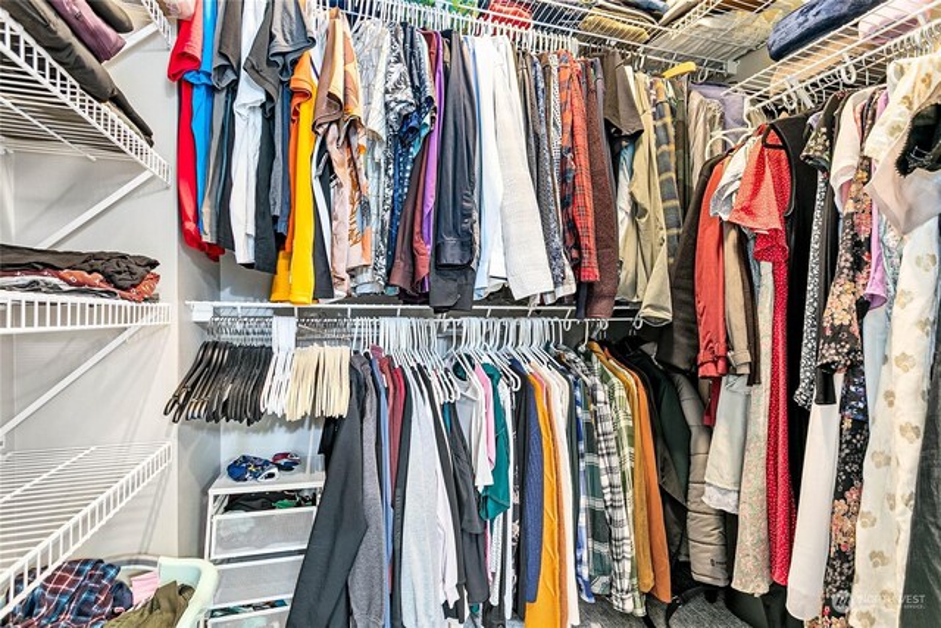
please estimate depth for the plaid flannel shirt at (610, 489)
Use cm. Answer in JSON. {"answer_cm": 172.8}
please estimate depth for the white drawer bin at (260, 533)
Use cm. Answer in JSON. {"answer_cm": 155.2}
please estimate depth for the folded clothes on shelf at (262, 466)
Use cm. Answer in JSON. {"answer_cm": 172.1}
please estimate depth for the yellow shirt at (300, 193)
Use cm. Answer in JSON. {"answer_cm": 147.0}
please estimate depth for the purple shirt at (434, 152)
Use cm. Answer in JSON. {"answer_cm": 155.5}
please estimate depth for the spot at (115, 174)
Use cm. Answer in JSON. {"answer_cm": 133.6}
